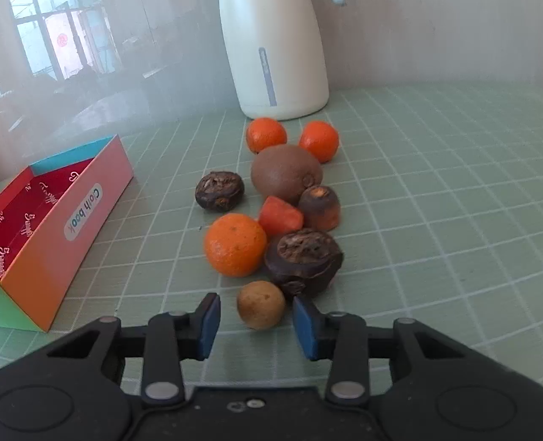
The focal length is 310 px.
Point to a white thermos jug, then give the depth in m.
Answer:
[274,35], 0.332 m

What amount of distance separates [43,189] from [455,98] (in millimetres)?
612

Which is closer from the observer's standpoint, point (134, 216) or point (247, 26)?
point (134, 216)

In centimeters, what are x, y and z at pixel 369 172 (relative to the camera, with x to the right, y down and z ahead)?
(8.7, -4.2, 26.9)

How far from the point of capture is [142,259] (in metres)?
0.23

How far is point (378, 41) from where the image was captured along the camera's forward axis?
1.414 feet

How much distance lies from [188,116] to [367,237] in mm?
423

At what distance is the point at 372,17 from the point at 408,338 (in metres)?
0.50

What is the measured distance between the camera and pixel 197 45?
0.45m

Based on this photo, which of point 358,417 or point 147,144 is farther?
point 147,144

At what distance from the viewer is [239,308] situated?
15.4 centimetres

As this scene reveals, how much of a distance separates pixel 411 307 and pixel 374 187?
0.12 m

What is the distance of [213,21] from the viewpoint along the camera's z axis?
42.4cm

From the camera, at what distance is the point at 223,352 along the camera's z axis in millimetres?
157

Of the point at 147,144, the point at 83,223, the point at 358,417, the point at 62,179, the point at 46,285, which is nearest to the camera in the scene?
the point at 358,417

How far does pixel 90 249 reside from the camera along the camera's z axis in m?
0.26

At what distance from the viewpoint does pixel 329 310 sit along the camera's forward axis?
0.549ft

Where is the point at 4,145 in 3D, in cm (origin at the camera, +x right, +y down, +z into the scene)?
(-63.0, -18.4, 53.2)
